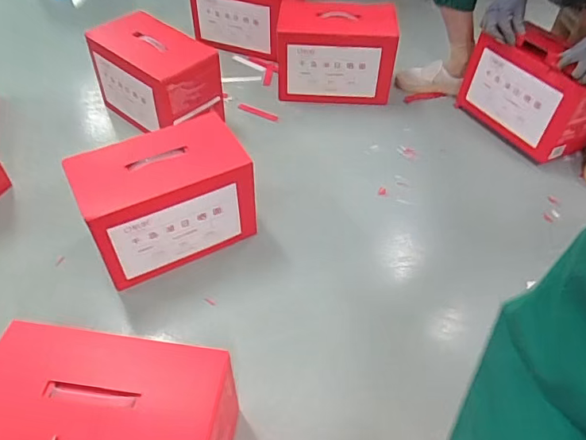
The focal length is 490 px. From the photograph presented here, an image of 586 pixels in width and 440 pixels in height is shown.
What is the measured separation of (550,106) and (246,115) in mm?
765

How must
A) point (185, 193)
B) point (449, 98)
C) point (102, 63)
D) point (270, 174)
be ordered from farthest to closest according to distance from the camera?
1. point (449, 98)
2. point (102, 63)
3. point (270, 174)
4. point (185, 193)

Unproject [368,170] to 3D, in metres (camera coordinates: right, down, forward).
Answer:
(0.187, -0.123, 1.221)

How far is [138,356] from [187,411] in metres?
0.100

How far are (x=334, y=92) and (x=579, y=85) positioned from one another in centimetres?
61.3

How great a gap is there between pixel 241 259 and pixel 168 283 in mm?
156

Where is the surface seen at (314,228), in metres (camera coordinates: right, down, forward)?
(0.046, 0.018, 1.089)

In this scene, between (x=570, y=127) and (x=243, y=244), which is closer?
(x=243, y=244)

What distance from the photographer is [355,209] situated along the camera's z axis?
1.133 m

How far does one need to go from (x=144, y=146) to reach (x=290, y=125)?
52.1 cm

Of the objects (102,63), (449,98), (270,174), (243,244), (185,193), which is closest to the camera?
(185,193)

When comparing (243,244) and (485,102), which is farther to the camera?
(485,102)

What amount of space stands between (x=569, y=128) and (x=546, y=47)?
7.74 inches

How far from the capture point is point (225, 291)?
0.998 m

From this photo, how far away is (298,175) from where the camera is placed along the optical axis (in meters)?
1.178

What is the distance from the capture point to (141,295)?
945 mm

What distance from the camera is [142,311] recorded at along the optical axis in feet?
3.090

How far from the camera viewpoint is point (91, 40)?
127.8cm

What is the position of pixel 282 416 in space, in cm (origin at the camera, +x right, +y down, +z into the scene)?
(-1.8, 32.4, 81.5)

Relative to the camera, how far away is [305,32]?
51.75 inches

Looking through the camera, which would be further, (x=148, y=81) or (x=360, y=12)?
(x=360, y=12)

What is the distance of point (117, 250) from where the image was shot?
2.886 ft

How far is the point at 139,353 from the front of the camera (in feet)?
2.110
